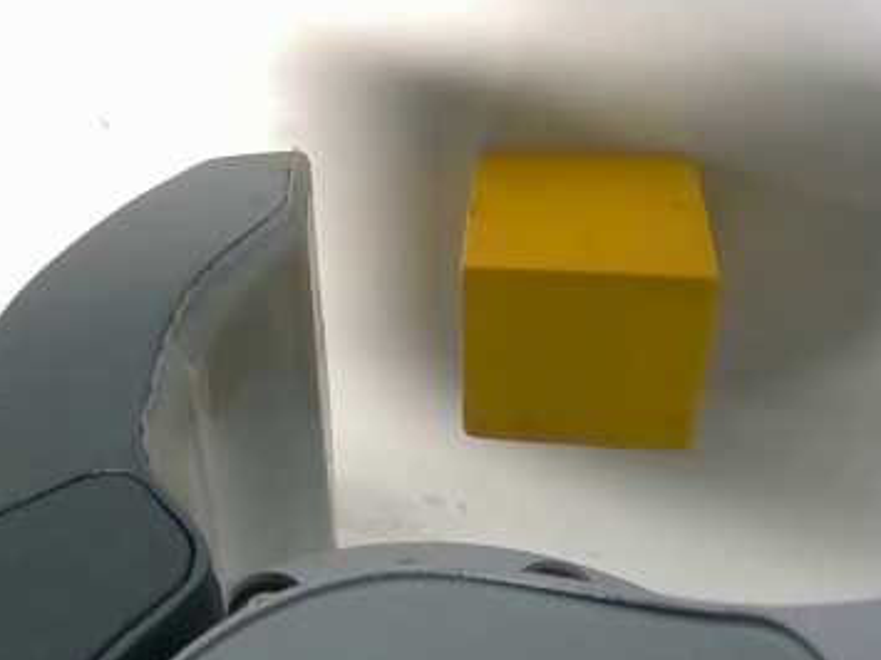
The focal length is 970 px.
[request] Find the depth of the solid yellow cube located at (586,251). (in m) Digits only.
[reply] 0.161
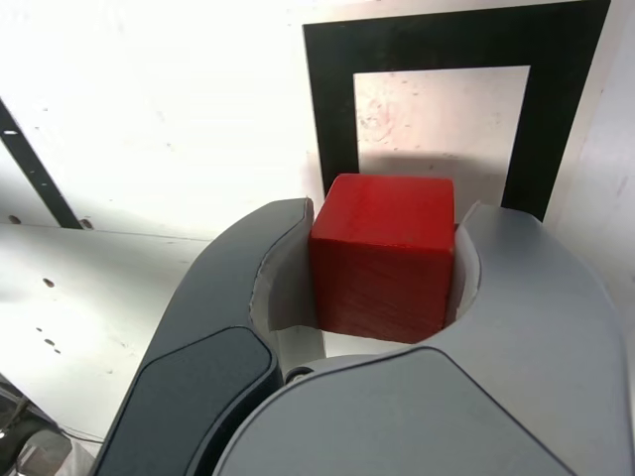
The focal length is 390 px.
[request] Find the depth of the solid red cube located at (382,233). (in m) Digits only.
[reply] 0.107
